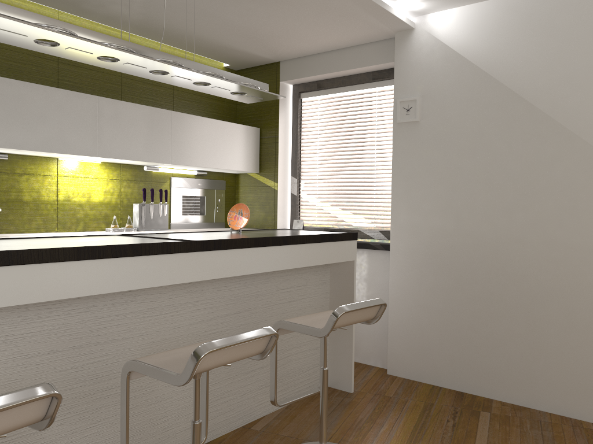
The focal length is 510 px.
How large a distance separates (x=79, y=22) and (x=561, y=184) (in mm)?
3586

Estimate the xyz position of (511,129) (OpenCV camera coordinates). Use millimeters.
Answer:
(1442, -625, 3452)

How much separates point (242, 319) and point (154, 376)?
126 cm

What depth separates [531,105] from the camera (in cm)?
337

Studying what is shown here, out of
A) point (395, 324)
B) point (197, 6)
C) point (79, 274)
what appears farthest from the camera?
point (395, 324)

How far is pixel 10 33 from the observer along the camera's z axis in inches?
81.8

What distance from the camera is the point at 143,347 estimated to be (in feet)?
8.10

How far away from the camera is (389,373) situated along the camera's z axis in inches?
159

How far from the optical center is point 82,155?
3544 mm

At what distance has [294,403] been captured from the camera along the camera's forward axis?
3.40 metres

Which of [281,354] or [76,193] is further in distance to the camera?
[76,193]

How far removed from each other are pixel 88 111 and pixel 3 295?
6.94 feet

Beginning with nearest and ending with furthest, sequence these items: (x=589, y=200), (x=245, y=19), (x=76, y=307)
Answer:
(x=76, y=307), (x=589, y=200), (x=245, y=19)

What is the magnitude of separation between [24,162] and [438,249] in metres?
3.00

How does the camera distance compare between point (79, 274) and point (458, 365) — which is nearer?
point (79, 274)

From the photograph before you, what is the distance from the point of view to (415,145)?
388cm

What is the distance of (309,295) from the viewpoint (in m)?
3.53

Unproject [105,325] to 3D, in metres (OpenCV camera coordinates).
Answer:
(-0.86, 0.46, 2.31)

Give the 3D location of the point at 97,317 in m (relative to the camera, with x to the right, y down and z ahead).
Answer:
(-0.88, 0.42, 2.28)

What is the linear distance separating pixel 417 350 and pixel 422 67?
213 centimetres

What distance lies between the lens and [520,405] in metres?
3.43

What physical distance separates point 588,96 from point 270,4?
211 cm

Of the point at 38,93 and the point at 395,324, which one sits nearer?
the point at 38,93
